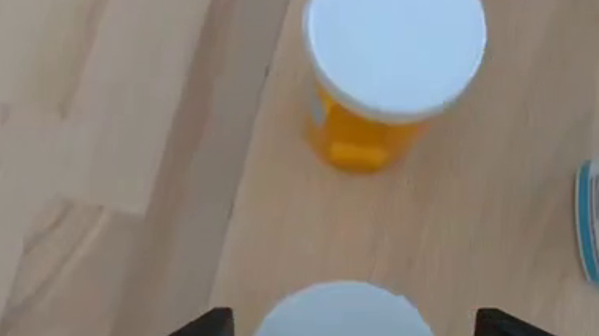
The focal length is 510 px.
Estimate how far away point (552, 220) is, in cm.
19.2
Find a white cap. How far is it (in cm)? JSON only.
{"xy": [395, 13], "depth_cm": 13.1}
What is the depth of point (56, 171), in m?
0.223
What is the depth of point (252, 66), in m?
0.237
